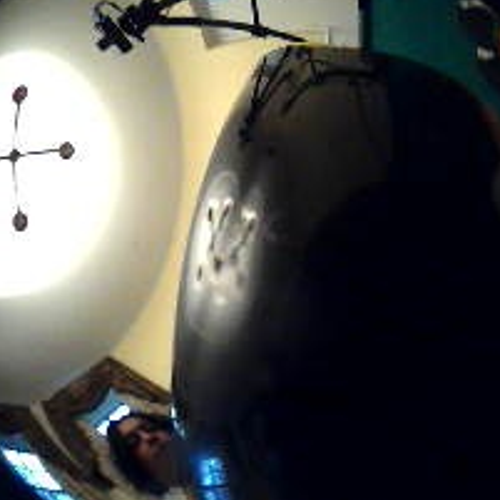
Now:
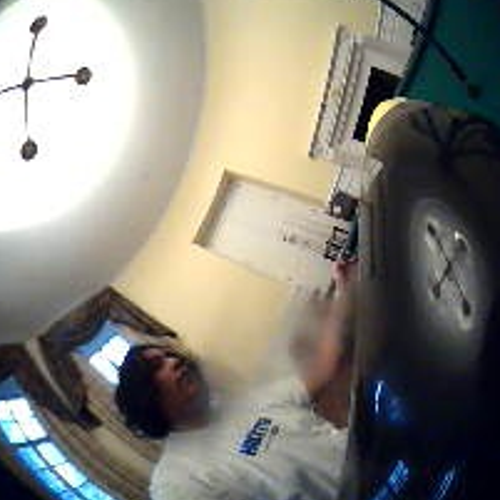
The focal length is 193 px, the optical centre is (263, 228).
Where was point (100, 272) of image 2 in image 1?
[99, 342]
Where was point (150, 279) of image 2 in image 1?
[150, 345]
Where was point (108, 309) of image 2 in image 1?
[110, 380]
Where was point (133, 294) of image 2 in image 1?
[134, 363]
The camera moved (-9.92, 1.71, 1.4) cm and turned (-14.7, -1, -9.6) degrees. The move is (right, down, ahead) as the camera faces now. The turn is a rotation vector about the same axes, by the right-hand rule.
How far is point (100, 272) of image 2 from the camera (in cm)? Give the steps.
Same point in image 1: (99, 342)
Lens distortion: too large to triangulate
Estimated depth ~ 238.8 cm
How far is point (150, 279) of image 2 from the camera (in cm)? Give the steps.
Same point in image 1: (150, 345)
Lens distortion: too large to triangulate
Estimated depth ~ 273.2 cm
